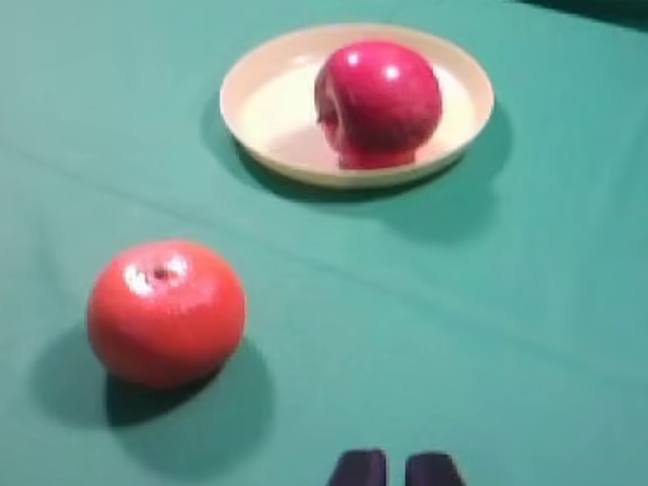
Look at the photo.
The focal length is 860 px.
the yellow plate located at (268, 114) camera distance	21.1 in.
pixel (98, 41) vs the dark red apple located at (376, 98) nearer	The dark red apple located at (376, 98).
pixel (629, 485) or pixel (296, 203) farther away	Pixel (296, 203).
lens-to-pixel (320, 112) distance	19.8 in.
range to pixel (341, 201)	19.2 in.
